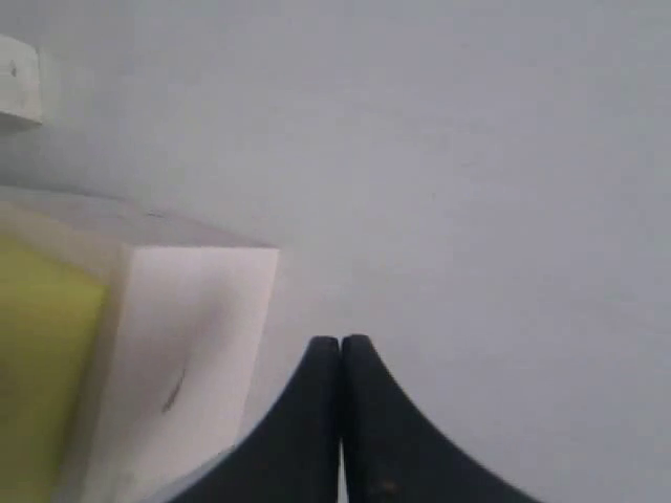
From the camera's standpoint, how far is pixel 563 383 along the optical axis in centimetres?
16.7

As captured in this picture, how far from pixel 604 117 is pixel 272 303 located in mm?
135

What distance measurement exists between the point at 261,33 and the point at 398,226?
0.099 meters

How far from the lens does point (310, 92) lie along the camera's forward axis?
0.670 feet

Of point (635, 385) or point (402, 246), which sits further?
point (402, 246)

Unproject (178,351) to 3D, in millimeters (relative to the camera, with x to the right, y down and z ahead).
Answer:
(-49, 38, 164)

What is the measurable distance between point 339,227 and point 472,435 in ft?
0.283

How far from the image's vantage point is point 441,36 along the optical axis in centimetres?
18.5

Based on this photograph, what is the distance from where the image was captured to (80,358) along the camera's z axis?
0.135 m

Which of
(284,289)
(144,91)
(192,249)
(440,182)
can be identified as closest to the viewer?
(192,249)

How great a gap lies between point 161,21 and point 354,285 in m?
0.148

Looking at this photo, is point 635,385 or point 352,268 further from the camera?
point 352,268

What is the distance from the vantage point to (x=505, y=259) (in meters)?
0.174

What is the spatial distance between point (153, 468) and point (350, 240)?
10.1cm

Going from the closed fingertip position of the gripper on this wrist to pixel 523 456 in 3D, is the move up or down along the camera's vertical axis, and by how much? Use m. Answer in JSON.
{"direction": "down", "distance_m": 0.040}

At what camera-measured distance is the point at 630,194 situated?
16.1 cm

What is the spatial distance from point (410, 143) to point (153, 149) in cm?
11.8

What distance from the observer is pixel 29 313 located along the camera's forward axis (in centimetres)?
11.9

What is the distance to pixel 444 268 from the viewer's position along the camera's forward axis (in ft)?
0.597

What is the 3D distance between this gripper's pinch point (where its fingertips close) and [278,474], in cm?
5.4

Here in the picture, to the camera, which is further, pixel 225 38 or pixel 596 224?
pixel 225 38

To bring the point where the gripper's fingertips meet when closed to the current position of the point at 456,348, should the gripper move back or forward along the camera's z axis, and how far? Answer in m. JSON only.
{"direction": "forward", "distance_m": 0.060}

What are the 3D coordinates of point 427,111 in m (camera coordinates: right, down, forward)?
(0.034, -0.043, 0.186)

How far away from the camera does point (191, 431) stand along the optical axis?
0.597ft

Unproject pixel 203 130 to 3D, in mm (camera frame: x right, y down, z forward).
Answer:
(-56, -44, 224)

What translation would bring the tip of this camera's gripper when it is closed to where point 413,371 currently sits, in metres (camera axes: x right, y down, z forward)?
(0.027, 0.016, 0.065)

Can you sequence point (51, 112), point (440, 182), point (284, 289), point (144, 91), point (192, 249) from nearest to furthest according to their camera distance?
point (192, 249)
point (440, 182)
point (284, 289)
point (144, 91)
point (51, 112)
